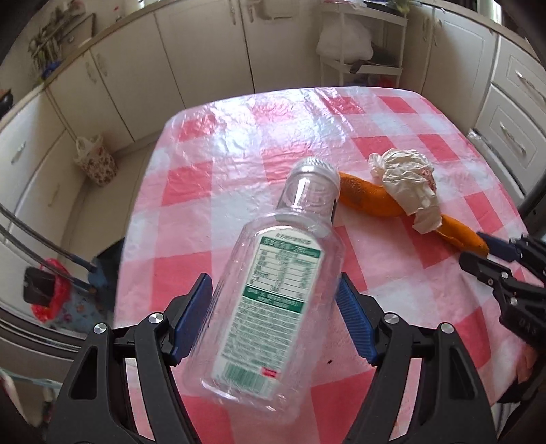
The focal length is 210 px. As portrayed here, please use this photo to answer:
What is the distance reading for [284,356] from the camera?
77mm

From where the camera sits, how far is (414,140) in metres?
0.217

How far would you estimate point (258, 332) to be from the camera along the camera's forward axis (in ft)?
0.270

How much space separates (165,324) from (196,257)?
9.2 cm

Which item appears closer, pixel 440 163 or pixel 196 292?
pixel 196 292

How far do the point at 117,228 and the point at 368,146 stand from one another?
0.952 metres

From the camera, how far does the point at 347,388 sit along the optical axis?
0.317 ft

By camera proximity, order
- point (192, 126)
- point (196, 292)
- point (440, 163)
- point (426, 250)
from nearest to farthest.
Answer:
point (196, 292) → point (426, 250) → point (440, 163) → point (192, 126)

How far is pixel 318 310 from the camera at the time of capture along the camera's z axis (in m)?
0.089

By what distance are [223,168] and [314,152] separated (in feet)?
0.319

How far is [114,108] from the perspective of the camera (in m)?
0.745

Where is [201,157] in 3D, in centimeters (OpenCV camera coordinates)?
(-8.1, -7.4, 22.7)

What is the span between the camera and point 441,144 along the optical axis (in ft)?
0.692

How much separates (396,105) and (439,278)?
0.947 feet

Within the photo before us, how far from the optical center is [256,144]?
22.8 centimetres

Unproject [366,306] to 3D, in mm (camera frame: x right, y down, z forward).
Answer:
(42, 38, 81)

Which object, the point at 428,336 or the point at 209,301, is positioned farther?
the point at 209,301
